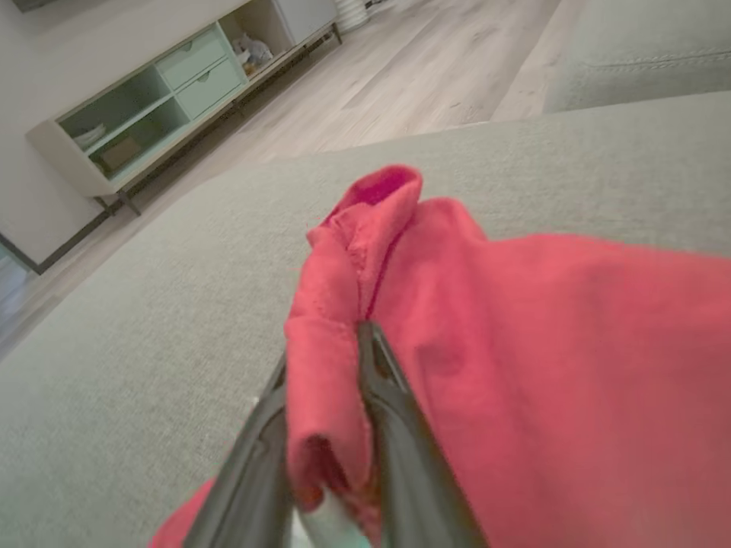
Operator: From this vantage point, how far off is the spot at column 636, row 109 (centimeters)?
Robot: The camera is 22.8 centimeters from the spot at column 636, row 109.
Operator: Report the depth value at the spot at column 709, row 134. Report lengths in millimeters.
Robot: Estimated at 184 millimeters.
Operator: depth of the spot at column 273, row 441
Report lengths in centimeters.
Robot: Roughly 6.6 centimeters.
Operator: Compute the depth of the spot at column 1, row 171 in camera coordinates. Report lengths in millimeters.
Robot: 1543 millimeters.
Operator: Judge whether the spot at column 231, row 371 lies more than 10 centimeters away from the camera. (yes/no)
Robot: Yes
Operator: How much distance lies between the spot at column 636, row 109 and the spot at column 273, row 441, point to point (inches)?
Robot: Straight line: 10.4 inches.
